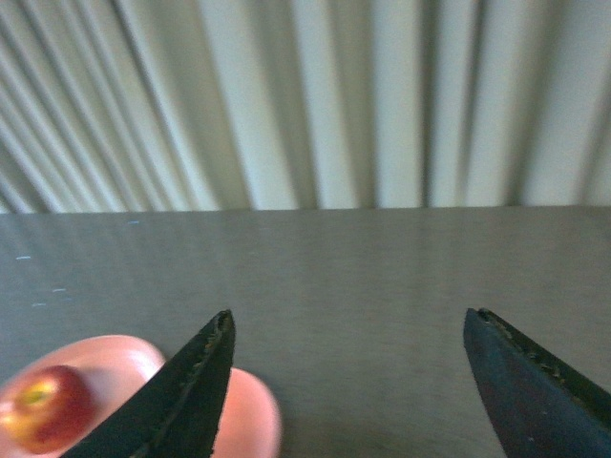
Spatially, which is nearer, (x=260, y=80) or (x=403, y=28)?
(x=403, y=28)

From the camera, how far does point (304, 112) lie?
577 mm

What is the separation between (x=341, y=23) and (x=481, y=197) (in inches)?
13.16

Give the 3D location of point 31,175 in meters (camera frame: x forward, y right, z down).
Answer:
(0.772, -0.564, -0.120)

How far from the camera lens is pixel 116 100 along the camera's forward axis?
0.607 meters

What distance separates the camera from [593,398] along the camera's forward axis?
0.067 metres

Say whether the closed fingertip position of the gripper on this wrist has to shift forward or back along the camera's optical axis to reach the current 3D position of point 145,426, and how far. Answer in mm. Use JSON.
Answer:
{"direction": "back", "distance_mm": 39}

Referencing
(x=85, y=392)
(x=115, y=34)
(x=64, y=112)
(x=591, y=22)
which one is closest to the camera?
(x=85, y=392)

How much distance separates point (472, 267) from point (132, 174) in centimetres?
59.4

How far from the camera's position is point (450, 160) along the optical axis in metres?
0.568

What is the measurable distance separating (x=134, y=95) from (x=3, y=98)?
271 millimetres

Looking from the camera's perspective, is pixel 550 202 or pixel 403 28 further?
pixel 550 202

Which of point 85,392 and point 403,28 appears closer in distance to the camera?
point 85,392

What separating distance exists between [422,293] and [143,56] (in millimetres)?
514

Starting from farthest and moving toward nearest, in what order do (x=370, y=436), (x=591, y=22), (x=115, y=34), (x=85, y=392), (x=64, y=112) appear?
(x=64, y=112) → (x=115, y=34) → (x=591, y=22) → (x=85, y=392) → (x=370, y=436)

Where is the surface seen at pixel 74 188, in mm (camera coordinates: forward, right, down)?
(760, -465, -91)

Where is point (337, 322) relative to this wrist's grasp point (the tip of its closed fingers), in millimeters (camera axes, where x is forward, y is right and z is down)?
(360, 30, 86)

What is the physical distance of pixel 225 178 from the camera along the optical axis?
2.196 feet

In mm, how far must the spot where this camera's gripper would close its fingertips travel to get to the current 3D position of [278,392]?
326

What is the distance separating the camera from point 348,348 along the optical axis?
16.77 inches

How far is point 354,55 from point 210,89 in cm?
22.5

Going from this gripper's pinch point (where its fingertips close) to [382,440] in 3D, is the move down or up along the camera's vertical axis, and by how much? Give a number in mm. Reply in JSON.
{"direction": "down", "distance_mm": 161}

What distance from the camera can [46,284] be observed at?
2.004ft

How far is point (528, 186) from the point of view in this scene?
0.586 metres

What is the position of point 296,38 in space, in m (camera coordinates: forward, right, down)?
(0.519, -0.013, -0.268)

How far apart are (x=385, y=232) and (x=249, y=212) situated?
0.255m

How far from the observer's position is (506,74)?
0.479 m
